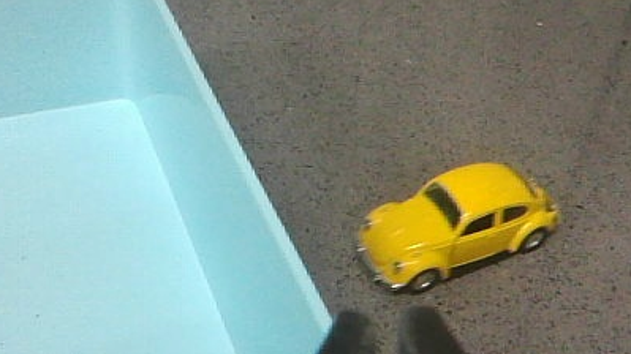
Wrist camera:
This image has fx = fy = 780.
Measured across, the car comes to 1.8 inches.
In the real world, the longest dimension of the car is about 4.1 inches.
In camera coordinates, the car has a depth of 15.1 inches.
Along the camera's viewing axis, the box is 14.2 inches out.
